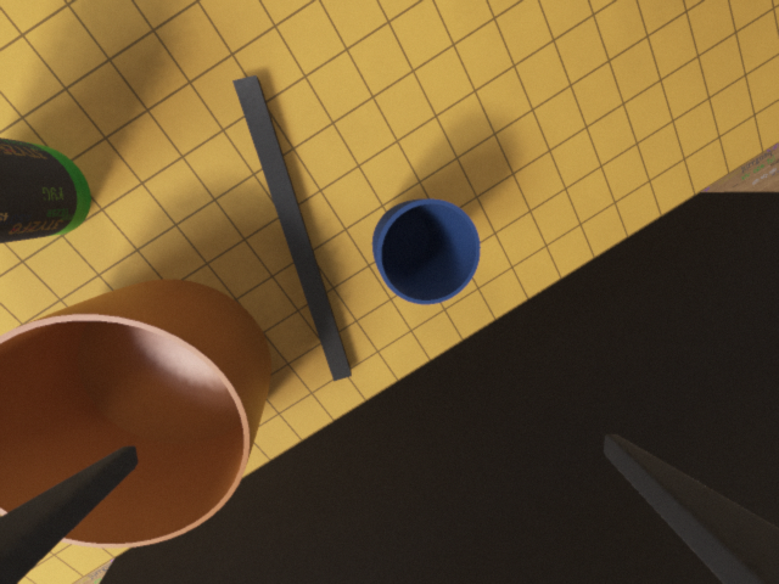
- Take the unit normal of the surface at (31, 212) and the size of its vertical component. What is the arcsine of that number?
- 0°.
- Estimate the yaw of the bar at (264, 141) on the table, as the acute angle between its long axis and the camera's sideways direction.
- 76°.
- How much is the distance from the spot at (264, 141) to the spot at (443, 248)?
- 15.7 centimeters.
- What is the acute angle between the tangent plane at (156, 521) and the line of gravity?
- 0°.
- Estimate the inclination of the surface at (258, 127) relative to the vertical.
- 90°.
